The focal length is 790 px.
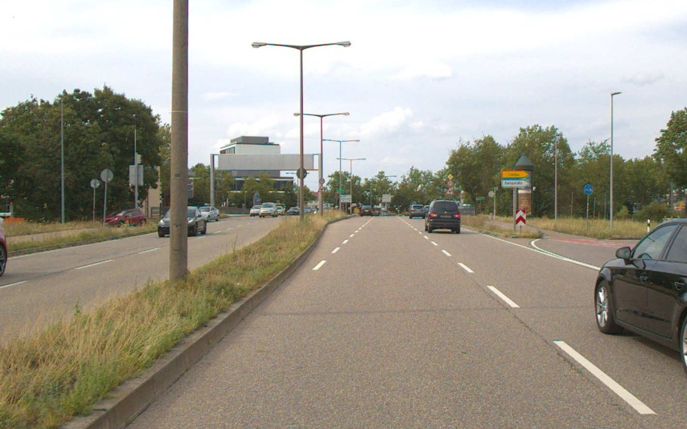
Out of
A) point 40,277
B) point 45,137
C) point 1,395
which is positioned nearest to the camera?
point 1,395

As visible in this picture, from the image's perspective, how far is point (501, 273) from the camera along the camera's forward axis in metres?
17.2

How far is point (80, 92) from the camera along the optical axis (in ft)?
252

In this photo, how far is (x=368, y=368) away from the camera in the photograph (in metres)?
7.33

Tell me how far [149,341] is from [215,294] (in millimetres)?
3064

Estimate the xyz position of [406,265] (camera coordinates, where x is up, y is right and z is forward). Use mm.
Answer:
(-1186, 1550, 19227)

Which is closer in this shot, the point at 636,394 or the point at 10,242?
the point at 636,394

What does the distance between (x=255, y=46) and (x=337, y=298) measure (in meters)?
34.7

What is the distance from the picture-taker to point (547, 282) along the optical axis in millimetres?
15369

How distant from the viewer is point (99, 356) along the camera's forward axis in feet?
18.4

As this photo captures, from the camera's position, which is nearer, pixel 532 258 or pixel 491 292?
pixel 491 292

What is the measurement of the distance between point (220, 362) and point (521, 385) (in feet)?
9.37

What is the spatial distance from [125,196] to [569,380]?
242 feet

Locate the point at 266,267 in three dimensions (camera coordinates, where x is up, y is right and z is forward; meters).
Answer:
(-0.95, -1.44, 14.85)

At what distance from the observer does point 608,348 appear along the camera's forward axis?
8.34 meters

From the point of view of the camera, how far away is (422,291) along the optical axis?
43.9 ft

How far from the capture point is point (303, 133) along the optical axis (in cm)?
4506

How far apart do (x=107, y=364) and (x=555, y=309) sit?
742 centimetres

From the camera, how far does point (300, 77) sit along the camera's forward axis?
4498 cm

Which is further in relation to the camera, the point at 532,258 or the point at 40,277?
the point at 532,258

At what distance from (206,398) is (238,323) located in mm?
3424

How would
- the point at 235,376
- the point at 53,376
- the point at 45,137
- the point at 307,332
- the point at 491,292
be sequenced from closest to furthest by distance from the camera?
1. the point at 53,376
2. the point at 235,376
3. the point at 307,332
4. the point at 491,292
5. the point at 45,137

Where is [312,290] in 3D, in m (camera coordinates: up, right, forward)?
(-1.24, -0.52, 13.56)
